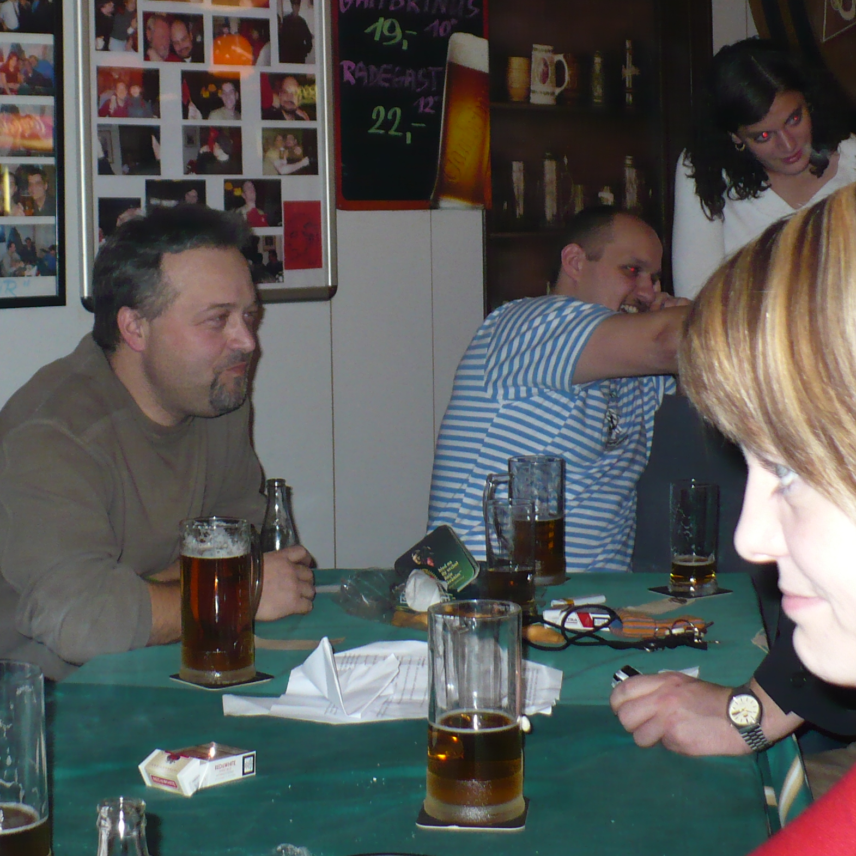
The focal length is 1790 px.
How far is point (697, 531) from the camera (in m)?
2.467
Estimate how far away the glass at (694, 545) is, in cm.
250.1
